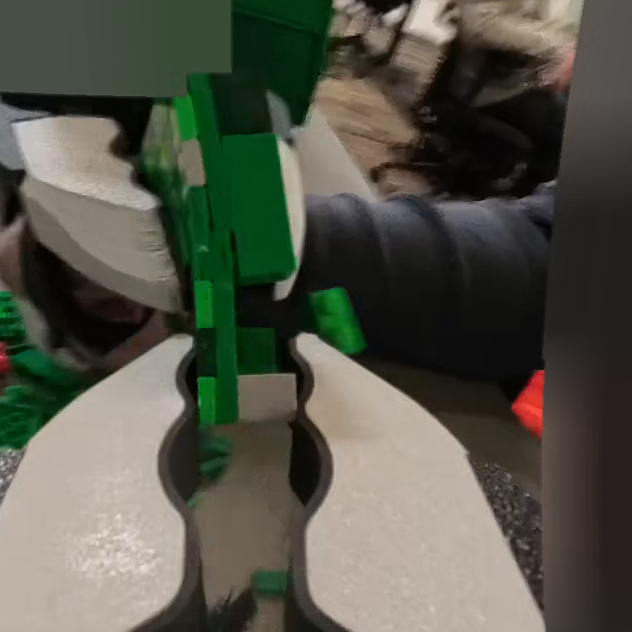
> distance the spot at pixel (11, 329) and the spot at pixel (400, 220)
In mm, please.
About 197mm
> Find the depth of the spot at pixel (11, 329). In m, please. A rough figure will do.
About 0.26m
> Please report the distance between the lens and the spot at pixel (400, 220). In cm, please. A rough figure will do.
About 34cm
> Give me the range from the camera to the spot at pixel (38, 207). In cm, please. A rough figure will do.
About 14cm
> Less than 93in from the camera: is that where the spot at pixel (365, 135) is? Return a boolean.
False
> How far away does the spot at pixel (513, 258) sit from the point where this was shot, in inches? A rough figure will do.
About 14in
